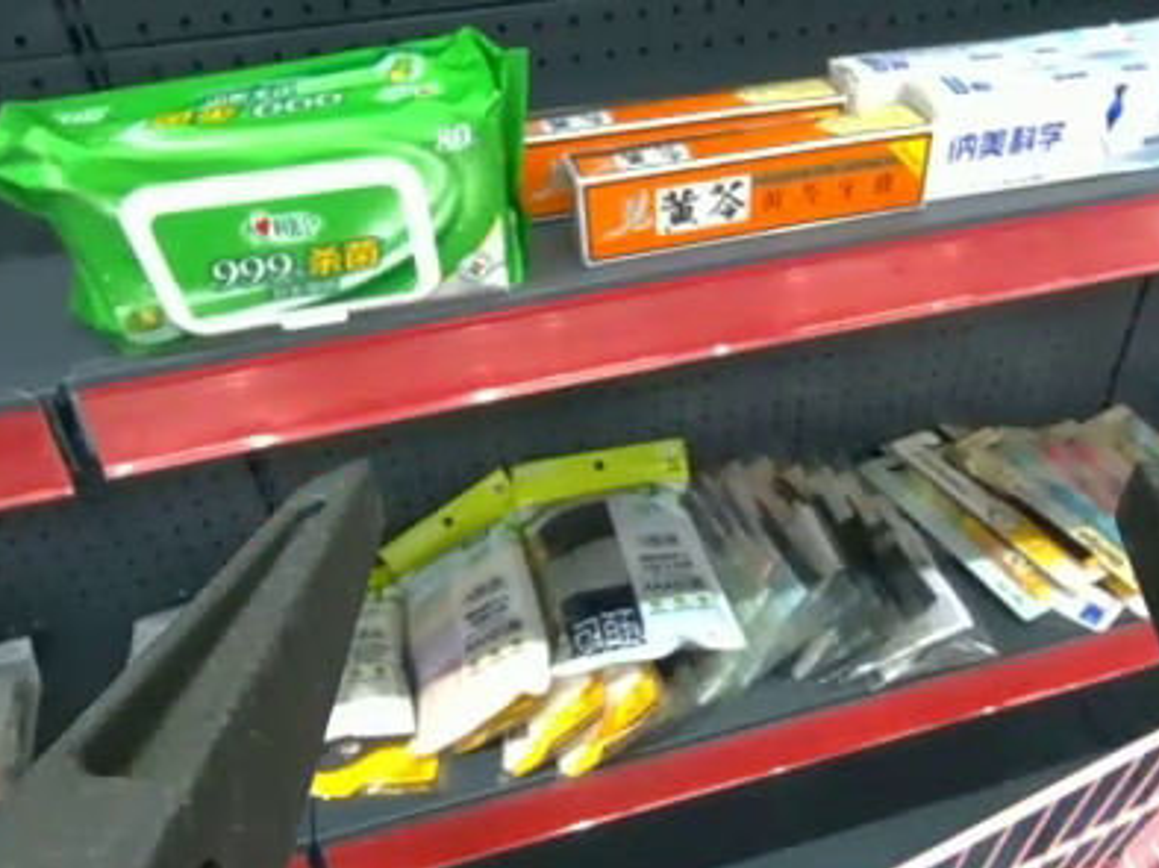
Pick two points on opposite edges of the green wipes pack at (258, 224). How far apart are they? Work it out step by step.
Physical size ≈ 10.0 cm
Edge pixels: (234, 76), (275, 326)
Apparent size = √((275 - 234)² + (326 - 76)²) = 253 px
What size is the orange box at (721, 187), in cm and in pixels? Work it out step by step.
Physical size ≈ 17.8 cm
Edge pixels: (578, 211), (926, 153)
Apparent size = √((926 - 578)² + (211 - 153)²) = 353 px
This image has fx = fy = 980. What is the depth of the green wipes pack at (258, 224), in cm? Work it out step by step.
Distance = focal length · physical size / apparent size = 980 · 10.0 / 253 = 38.7 cm
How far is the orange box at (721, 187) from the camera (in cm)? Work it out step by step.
Distance = focal length · physical size / apparent size = 980 · 17.8 / 353 = 49.4 cm
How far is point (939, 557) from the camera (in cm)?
85.6
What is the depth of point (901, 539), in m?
0.853
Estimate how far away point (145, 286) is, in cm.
39.7
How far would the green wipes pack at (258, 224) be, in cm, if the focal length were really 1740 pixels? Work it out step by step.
Distance = focal length · physical size / apparent size = 1740 · 10.0 / 253 = 68.8 cm
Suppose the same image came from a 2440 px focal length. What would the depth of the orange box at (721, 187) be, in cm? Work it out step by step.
Distance = focal length · physical size / apparent size = 2440 · 17.8 / 353 = 123.0 cm
